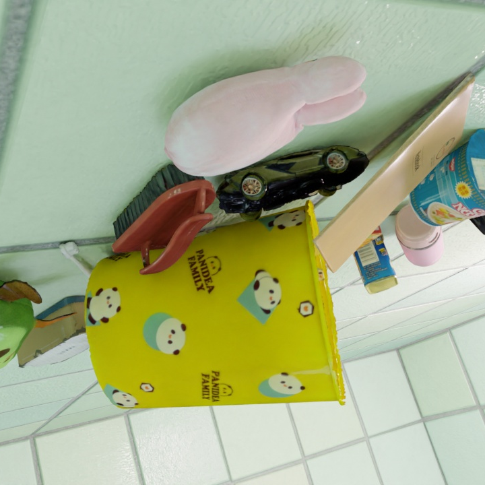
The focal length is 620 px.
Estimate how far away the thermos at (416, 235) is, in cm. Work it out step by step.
Opposite edges: (411, 205), (411, 263)
Actual size across the line of sight ≈ 8.9 cm
Apparent size = 263 − 205 = 58 px
Distance = focal length × actual size / apparent size = 620 × 8.9 / 58 = 95.1 cm
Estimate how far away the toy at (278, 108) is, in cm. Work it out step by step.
Opposite edges: (166, 154), (363, 66)
Actual size across the line of sight ≈ 16.5 cm
Apparent size = √((363 − 166)² + (154 − 66)²) = 216 px
Distance = focal length × actual size / apparent size = 620 × 16.5 / 216 = 47.4 cm
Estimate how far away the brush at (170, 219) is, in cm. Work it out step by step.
Opposite edges: (212, 185), (140, 273)
Actual size across the line of sight ≈ 11.0 cm
Apparent size = √((212 − 140)² + (273 − 185)²) = 114 px
Distance = focal length × actual size / apparent size = 620 × 11.0 / 114 = 59.8 cm
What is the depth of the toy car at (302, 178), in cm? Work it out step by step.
Opposite edges: (219, 203), (367, 157)
Actual size across the line of sight ≈ 15.7 cm
Apparent size = √((367 − 219)² + (203 − 157)²) = 155 px
Distance = focal length × actual size / apparent size = 620 × 15.7 / 155 = 62.8 cm
